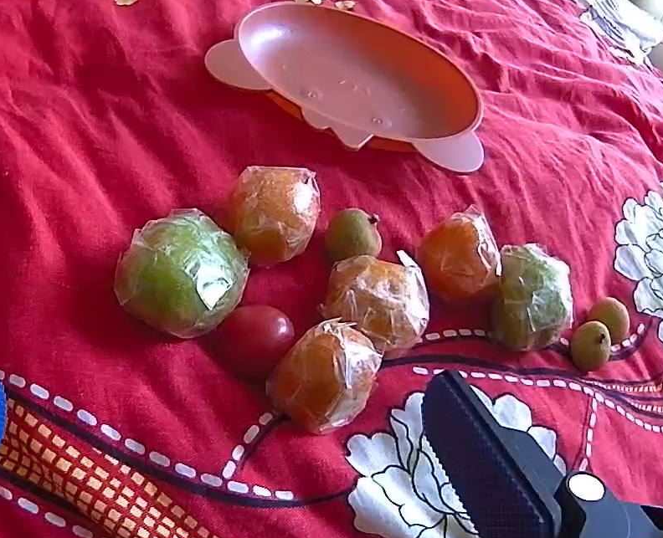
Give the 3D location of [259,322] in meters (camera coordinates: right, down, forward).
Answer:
(-0.027, 0.020, 0.192)

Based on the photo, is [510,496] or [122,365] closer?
[510,496]

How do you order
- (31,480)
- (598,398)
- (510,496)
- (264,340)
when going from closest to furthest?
(510,496) → (31,480) → (264,340) → (598,398)

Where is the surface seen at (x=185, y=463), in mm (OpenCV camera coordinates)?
(-46, 65, 157)

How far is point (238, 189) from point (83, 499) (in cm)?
13.3

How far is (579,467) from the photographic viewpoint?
20.3 cm

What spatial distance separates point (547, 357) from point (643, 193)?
0.179 meters

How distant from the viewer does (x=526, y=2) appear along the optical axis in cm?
57.4

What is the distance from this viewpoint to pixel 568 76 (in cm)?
41.5

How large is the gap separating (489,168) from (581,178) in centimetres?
7.5

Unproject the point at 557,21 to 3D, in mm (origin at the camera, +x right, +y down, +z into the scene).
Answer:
(297, -292, 547)

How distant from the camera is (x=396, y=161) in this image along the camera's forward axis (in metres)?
0.280

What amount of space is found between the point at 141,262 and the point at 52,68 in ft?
0.579

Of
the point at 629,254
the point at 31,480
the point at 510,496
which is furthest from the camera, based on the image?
the point at 629,254

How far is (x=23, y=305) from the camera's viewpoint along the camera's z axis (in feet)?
0.527

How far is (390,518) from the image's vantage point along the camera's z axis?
0.170 m

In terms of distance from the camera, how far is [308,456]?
175 mm

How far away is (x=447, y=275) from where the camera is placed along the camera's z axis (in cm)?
22.8

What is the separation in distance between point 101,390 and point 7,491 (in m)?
0.050

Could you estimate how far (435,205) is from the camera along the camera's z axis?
0.272 meters

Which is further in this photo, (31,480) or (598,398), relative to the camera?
(598,398)

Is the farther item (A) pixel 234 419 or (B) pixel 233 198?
(B) pixel 233 198

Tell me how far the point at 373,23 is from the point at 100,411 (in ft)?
1.010
